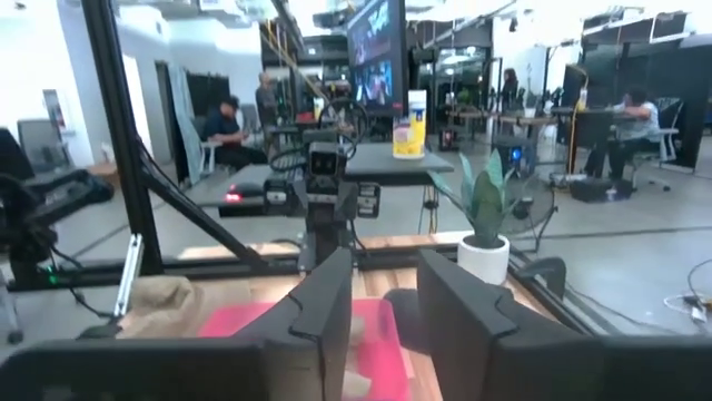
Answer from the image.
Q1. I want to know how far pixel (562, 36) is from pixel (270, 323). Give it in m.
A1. 5.61m

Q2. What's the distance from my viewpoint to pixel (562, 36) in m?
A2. 4.52m

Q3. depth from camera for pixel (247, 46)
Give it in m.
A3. 4.50m

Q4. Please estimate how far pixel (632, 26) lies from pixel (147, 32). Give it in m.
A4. 5.70m

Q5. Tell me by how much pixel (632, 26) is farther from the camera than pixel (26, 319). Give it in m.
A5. 2.00m

